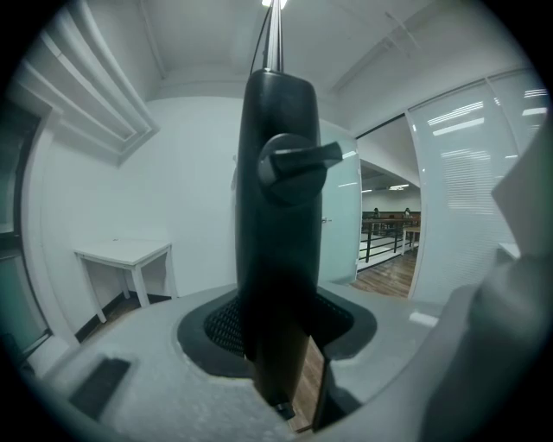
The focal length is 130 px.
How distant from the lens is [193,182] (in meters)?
1.215

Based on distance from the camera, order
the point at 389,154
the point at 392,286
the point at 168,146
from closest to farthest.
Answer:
the point at 168,146 → the point at 392,286 → the point at 389,154

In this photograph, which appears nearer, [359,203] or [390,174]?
[359,203]

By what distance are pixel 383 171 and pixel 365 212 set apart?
115.9 centimetres

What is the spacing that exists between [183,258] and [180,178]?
87.2 centimetres

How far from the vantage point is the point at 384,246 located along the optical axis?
287.0cm

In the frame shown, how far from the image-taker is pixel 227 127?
50.27 inches

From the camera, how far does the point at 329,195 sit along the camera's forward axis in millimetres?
1659

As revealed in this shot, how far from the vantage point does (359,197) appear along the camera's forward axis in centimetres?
183.3

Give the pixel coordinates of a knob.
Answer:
[290,161]

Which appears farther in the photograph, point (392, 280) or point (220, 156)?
point (392, 280)

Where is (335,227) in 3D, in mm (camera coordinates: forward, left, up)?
(1702, -797, -118)

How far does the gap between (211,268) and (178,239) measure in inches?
18.66

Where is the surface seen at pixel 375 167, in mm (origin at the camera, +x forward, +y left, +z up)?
(2372, -2155, 1149)

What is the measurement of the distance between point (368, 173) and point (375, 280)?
2.782m

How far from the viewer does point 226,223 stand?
1336mm

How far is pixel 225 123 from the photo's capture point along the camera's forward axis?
49.76 inches

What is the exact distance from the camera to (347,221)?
1.766m
